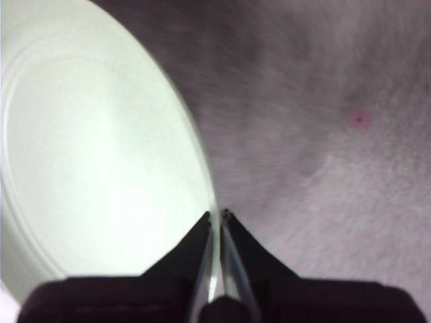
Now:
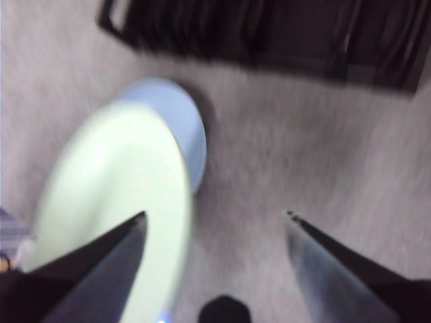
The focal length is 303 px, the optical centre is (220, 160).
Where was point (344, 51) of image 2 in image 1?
out of view
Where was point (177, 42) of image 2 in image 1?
out of view
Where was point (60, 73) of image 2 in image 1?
out of view
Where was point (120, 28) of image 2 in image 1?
out of view
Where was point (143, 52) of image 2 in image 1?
out of view
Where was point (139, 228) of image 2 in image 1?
on the gripper
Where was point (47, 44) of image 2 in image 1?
out of view
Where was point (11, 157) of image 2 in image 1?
out of view
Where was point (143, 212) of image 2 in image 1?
on the gripper
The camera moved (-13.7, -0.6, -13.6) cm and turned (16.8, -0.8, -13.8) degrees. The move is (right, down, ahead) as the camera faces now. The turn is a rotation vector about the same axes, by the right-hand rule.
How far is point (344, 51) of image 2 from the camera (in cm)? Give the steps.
Match in image 1: out of view, so can't triangulate
Depth ≈ 32.5 cm
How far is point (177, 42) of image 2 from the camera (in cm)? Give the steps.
Match in image 1: out of view, so can't triangulate
Depth ≈ 41.5 cm
